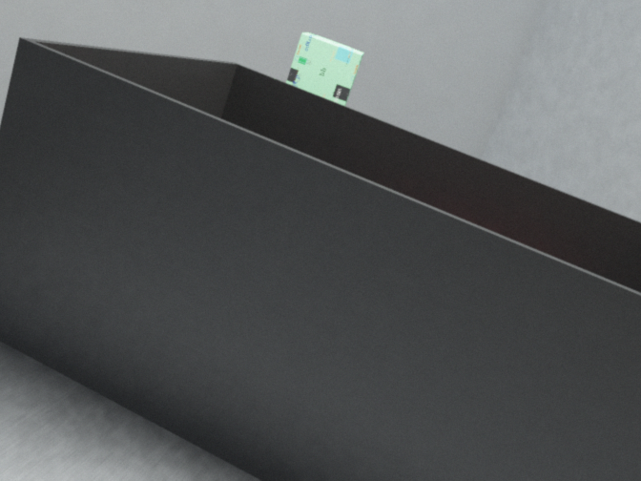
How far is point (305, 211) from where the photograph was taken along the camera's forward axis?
369mm

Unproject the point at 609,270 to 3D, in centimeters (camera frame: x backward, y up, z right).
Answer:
(-56.9, -2.3, 21.9)

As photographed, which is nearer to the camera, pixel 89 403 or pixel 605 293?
pixel 605 293

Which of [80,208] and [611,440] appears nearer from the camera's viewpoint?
[611,440]

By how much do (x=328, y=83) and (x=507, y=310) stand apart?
0.496m

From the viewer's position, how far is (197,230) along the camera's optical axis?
0.391 metres

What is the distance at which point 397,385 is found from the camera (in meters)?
0.368

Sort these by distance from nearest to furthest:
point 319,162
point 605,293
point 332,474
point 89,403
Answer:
point 605,293, point 319,162, point 332,474, point 89,403

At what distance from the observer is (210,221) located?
0.388 metres

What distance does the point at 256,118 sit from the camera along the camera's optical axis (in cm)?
64.5

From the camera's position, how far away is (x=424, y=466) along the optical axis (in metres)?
0.371

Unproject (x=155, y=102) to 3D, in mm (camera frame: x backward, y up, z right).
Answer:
(-387, 70, -84)

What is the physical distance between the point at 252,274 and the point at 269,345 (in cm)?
3.8

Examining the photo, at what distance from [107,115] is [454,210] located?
301mm

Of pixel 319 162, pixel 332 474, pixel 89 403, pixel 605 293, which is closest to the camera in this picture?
pixel 605 293

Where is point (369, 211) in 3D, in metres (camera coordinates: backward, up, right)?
(-0.358, 0.014, 0.023)

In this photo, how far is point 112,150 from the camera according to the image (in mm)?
400

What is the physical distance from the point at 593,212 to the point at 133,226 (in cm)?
34.5

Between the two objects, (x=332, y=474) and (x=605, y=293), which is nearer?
(x=605, y=293)

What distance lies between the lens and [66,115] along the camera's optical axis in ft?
1.331

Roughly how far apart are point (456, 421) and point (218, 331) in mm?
129

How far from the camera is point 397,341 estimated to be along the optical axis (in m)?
0.365

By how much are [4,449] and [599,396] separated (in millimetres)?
276
